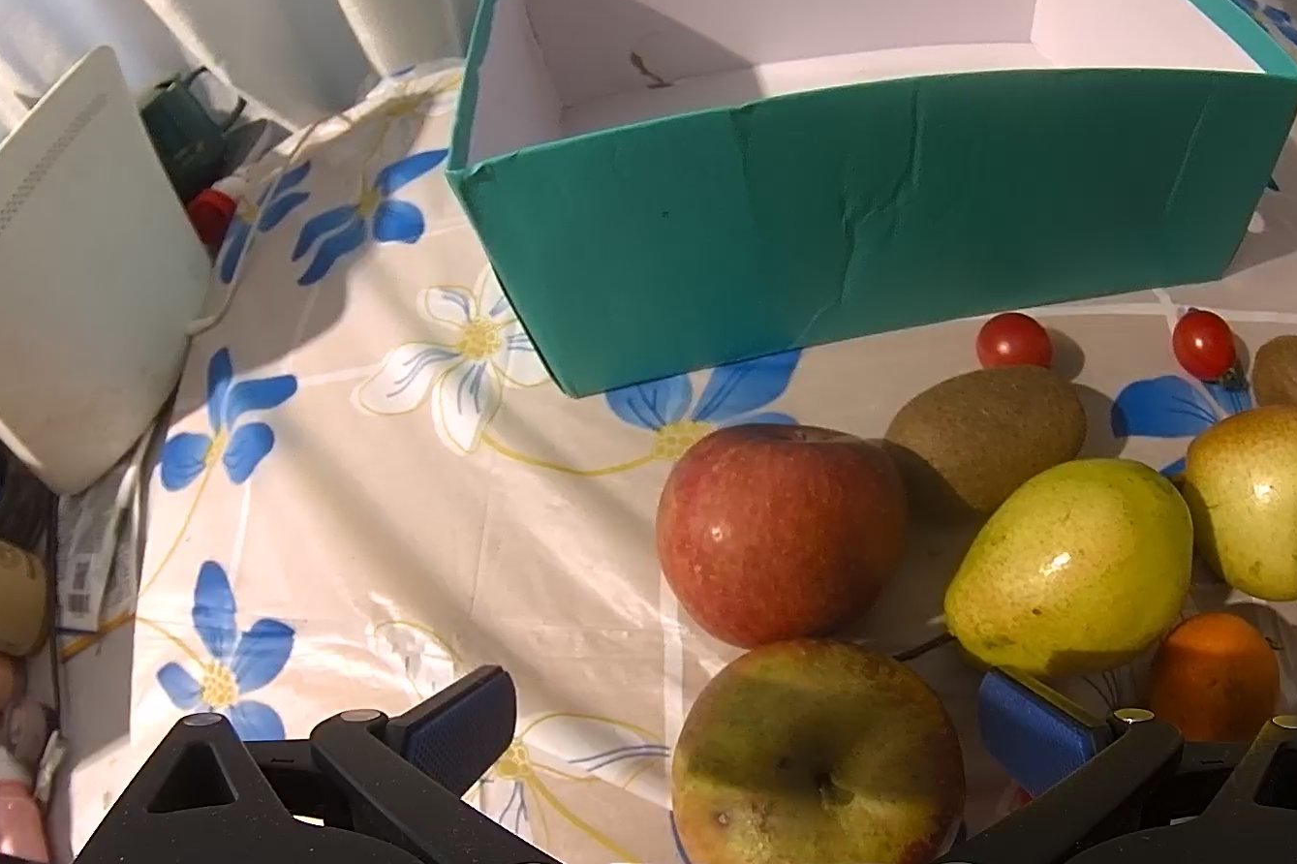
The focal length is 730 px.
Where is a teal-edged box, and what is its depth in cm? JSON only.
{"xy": [744, 125], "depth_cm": 16.6}
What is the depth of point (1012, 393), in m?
0.20
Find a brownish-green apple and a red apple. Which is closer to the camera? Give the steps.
Brownish-green apple: pixel (815, 755), depth ≈ 14.5 cm
Red apple: pixel (782, 527), depth ≈ 16.7 cm
Depths: 14.5 < 16.7
Closer: brownish-green apple
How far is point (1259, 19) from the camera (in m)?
0.37
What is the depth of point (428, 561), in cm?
23.7
